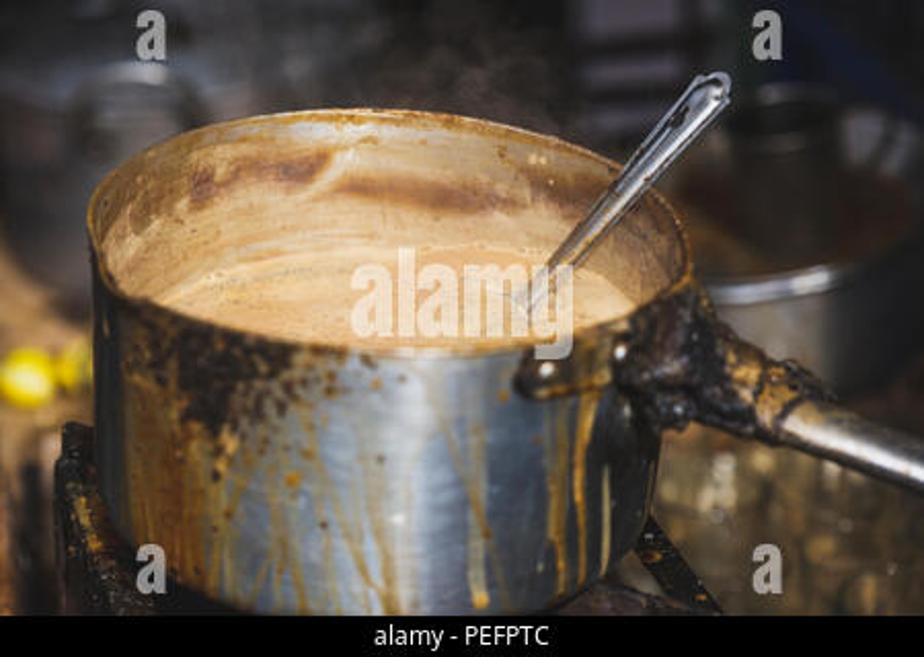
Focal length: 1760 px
Question: Say how far the stainless steel pot rim seen at (382, 354) is from the spot at pixel (309, 352).
1. 56 millimeters
2. 24 millimeters
3. 37 millimeters
Answer: 2

Question: I'd like the distance from the camera to the spot at pixel (309, 352).
1. 380 millimeters
2. 573 millimeters
Answer: 2

Question: If you stretched a string from the metal ladle seen at (637, 177) straight to the stove burner seen at (118, 565), how long would it be?
1. 530 millimeters
2. 59 millimeters
3. 256 millimeters
4. 123 millimeters
Answer: 3

Question: The metal ladle — depth?
1. 649 millimeters
2. 421 millimeters
Answer: 1

Question: What distance is the stainless steel pot rim seen at (382, 354) from the camera at?
1. 571 millimeters
2. 891 millimeters
Answer: 1

Question: I'm trying to figure out if the spot at pixel (245, 487) or the stove burner is closer to the camera. Which?
1. the stove burner
2. the spot at pixel (245, 487)
Answer: 2

Question: What is the distance between the camera and the spot at pixel (157, 462)?
1. 616 millimeters
2. 147 millimeters
3. 301 millimeters
Answer: 1

Question: For the log: distance between the spot at pixel (157, 462) and the spot at pixel (376, 313)?
1. 140 millimeters
2. 275 millimeters
Answer: 1

